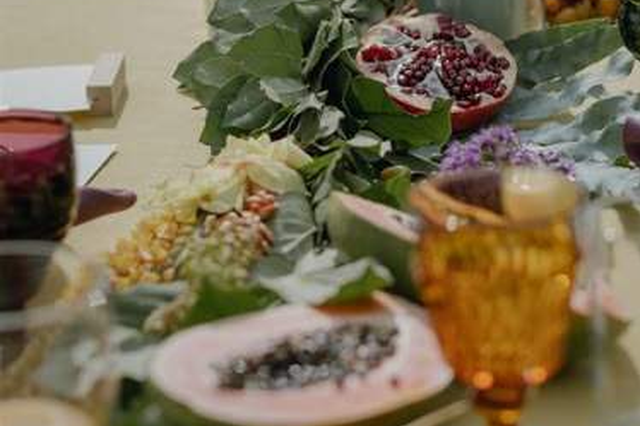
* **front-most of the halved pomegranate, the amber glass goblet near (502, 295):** The amber glass goblet
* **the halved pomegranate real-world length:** 0.3 ft
